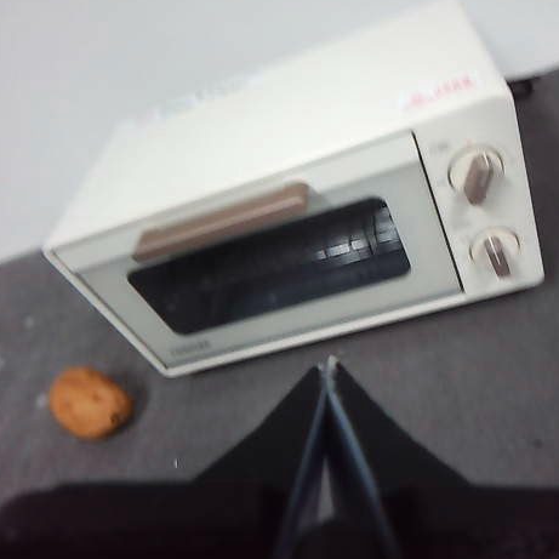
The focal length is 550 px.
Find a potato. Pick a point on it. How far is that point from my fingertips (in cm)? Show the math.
Where the fingertips would meet: at (330, 377), depth ≈ 13.4 cm
Potato: at (91, 406), depth ≈ 51.1 cm
Forward = object depth − fingertip depth = 51.1 − 13.4 = 37.7 cm
Right of the fingertips ≈ -22.2 cm
Down from the fingertips ≈ 9.9 cm
Total distance = √(forward² + right² + down²) = √(37.7² + (-22.2)² + 9.9²) = 44.9 cm
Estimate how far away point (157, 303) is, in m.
0.47
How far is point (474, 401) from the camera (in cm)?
41.9
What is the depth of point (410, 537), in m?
0.06
